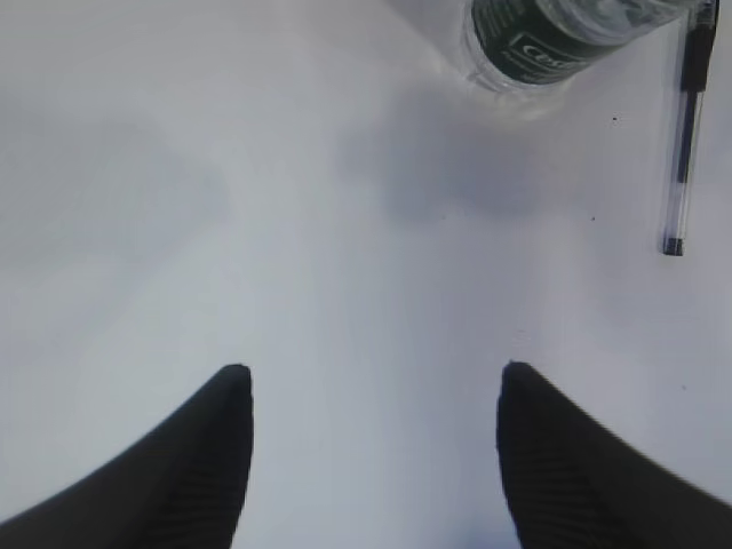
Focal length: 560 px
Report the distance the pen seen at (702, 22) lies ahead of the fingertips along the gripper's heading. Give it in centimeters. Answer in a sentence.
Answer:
The forward distance from the fingertips along the gripper's pointing direction to the pen seen at (702, 22) is 20.5 cm.
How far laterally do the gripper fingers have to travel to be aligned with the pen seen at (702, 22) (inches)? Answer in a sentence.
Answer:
Taken left-right from the claw, the pen seen at (702, 22) is located 6.5 in to the right.
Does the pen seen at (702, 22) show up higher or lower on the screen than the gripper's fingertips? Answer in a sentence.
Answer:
In the image, the pen seen at (702, 22) appears higher than the gripper's fingertips.
